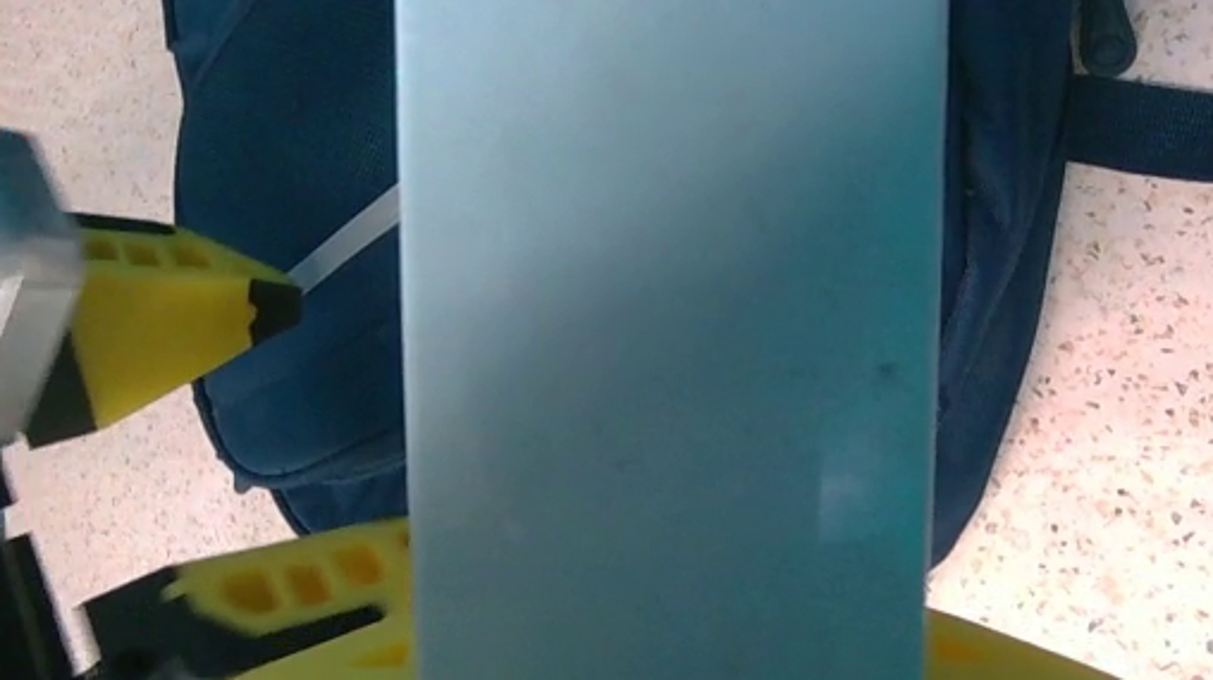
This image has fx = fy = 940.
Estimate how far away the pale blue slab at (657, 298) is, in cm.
5.7
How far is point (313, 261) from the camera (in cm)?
27.5
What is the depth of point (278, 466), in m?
0.276
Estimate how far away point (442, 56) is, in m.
0.056
